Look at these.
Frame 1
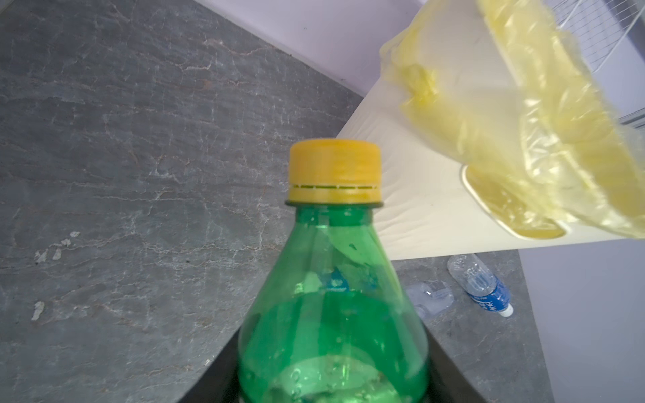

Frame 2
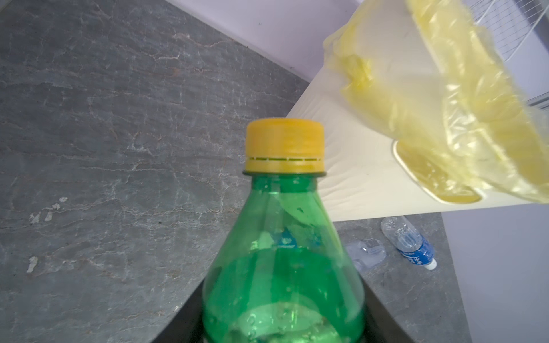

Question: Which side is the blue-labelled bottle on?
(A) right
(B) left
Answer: (A)

